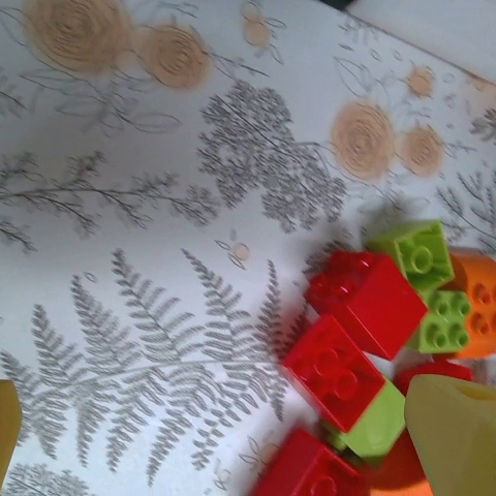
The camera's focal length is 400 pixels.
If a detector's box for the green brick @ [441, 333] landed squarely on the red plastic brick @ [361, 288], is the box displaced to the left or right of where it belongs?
left
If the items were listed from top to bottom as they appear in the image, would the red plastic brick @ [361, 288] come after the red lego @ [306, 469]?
no
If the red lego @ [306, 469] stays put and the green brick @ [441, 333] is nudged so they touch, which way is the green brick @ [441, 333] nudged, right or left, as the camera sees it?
left
